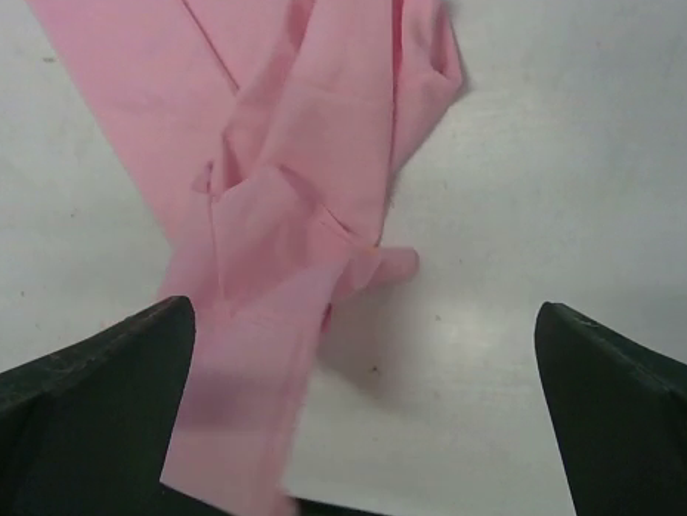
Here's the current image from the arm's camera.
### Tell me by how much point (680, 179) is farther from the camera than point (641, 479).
Around 8.9 inches deeper.

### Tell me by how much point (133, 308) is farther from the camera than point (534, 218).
Around 5.5 inches deeper.

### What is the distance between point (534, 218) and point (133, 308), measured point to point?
About 12.9 inches.

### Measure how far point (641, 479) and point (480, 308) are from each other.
Approximately 11.3 inches.

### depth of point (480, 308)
It's 14.7 inches away.

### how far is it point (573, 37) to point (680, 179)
About 4.0 inches.

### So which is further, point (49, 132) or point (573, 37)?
I'd go with point (49, 132).

